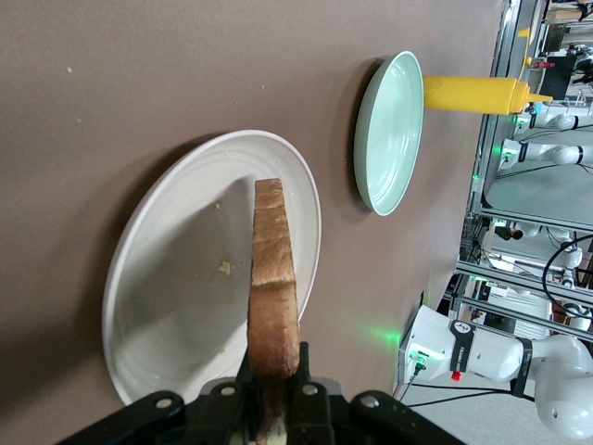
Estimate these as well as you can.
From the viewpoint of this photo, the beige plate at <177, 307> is 22 cm away.
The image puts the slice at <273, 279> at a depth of 14 cm.
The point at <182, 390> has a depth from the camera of 23 cm.
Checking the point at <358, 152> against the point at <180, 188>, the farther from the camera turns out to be the point at <358, 152>.
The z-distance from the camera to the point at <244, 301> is 28 cm.
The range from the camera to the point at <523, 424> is 111 cm.
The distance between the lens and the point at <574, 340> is 82 cm.
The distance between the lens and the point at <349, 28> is 35 cm.
